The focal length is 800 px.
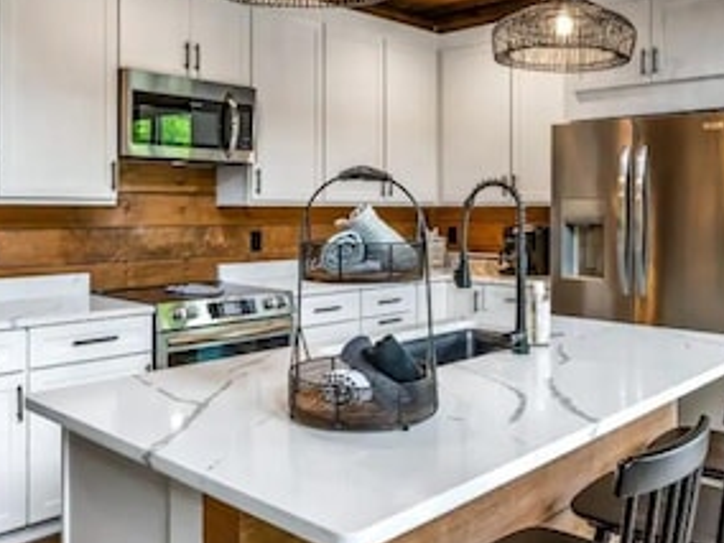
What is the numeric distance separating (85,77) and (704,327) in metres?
2.90

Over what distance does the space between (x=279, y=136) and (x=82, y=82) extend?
1.08 metres

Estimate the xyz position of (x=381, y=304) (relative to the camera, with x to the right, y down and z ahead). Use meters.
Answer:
(0.11, 0.18, 4.42)

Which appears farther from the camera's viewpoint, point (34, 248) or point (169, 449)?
point (34, 248)

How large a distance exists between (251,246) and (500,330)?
2203mm

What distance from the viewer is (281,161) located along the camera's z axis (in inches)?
164

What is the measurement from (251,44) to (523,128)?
64.5 inches

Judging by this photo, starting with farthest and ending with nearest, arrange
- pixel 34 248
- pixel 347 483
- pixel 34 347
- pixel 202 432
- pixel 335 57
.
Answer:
1. pixel 335 57
2. pixel 34 248
3. pixel 34 347
4. pixel 202 432
5. pixel 347 483

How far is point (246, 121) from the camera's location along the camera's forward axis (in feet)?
12.8

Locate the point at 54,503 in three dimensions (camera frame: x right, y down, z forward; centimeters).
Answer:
(-117, 88, 311)

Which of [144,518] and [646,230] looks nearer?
[144,518]

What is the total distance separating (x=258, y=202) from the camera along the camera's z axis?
411cm

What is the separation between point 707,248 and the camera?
11.7ft

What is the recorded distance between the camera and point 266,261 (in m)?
4.55

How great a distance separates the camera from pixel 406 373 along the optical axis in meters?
1.56

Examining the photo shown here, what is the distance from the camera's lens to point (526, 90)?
181 inches

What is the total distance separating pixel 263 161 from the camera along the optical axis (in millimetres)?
4084

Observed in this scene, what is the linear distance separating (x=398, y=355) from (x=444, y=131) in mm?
3639

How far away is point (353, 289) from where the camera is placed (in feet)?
14.0

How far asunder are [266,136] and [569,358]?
91.9 inches

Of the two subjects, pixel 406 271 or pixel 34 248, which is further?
pixel 34 248

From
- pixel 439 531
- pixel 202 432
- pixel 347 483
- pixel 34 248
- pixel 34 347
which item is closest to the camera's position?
pixel 347 483

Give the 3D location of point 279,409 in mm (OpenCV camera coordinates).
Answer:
(-168, 277, 1646)
